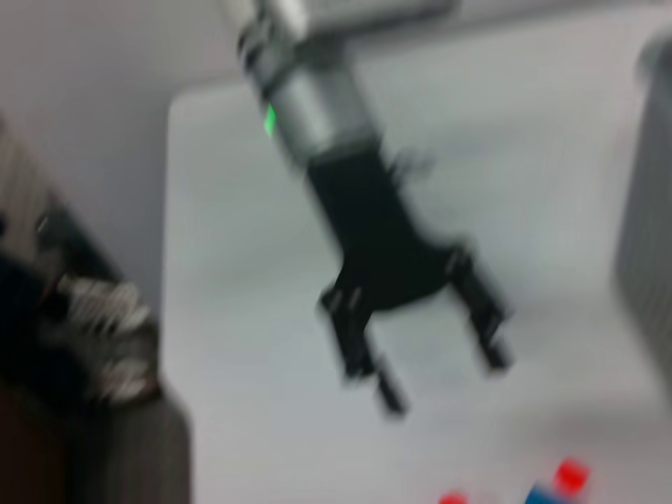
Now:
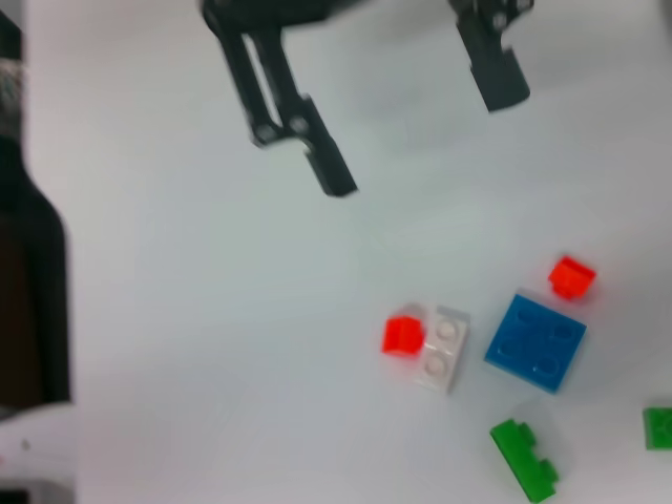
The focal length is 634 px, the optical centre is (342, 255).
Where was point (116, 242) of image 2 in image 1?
[220, 439]
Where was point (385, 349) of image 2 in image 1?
out of view
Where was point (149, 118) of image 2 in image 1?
[251, 347]
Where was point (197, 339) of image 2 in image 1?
out of view
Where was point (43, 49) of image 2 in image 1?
[175, 293]
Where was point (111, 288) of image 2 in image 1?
[215, 476]
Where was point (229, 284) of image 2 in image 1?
[307, 477]
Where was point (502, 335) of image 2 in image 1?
out of view
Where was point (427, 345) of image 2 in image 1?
out of view
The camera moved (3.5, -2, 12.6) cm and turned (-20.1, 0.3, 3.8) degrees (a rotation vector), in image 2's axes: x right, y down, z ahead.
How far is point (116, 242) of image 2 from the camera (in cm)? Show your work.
Match in image 1: (220, 439)
Lens distortion: small
With the camera's turn undone = (220, 439) rotated by (20.1, -0.3, -3.8) degrees = (226, 219)
Parallax in x = 226 − 116 = 110 px
Pixels from centre = 226 − 342 = -116 px
Depth = (focal length × move right − pixels from centre × move ahead) ÷ parallax = (634 × 3.5 − (-116) × 12.6) ÷ 110 = (2219 − (-1461.6)) ÷ 110 = 3680.6 ÷ 110 = 33.5 cm
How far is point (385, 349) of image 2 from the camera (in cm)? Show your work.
Match in image 1: out of view, so can't triangulate
Estimated depth ≈ 28.4 cm
